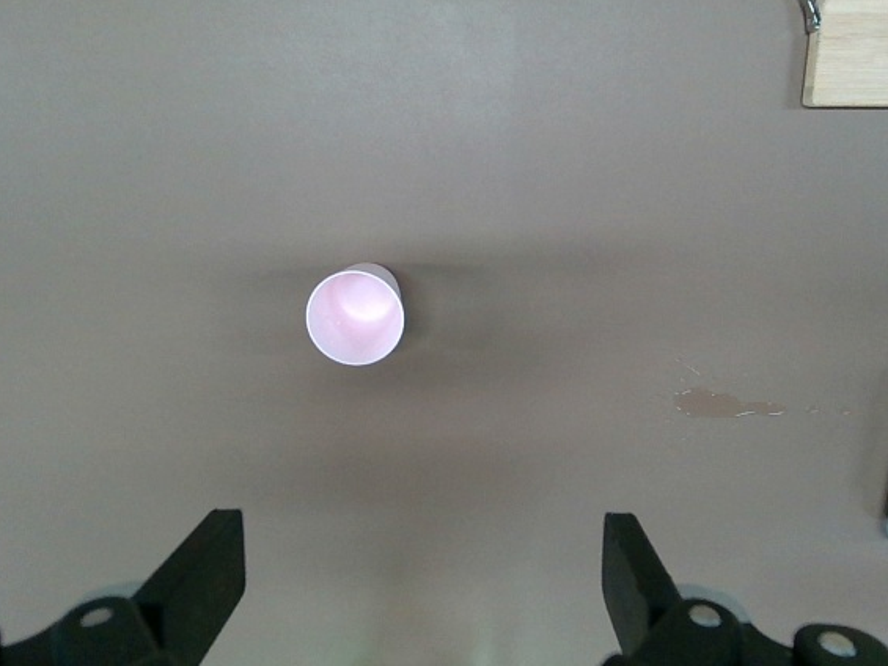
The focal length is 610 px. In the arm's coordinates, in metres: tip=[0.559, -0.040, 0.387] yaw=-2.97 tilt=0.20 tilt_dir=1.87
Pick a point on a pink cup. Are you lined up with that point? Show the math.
Pink cup: at (354, 308)
Spot straight below the gripper: (441, 241)
Offset right in the picture ~ -0.080 m
Offset up in the picture ~ -0.058 m
Picture right, in the arm's axes = (cos(yaw), sin(yaw)) = (cos(-2.97), sin(-2.97)) = (-0.985, -0.171)
Picture up, in the arm's axes = (-sin(yaw), cos(yaw)) = (0.171, -0.985)
Move = offset right * picture right + offset up * picture up = -0.080 * (-0.985, -0.171) + (-0.058) * (0.171, -0.985) = (0.069, 0.071) m
Goal = tip + move = (0.559, -0.040) + (0.069, 0.071) = (0.628, 0.031) m
Distance to move = sqrt(0.069**2 + 0.071**2) = 0.099 m
Lined up (within 0.02 m)? 0.099 >= 0.02, so no
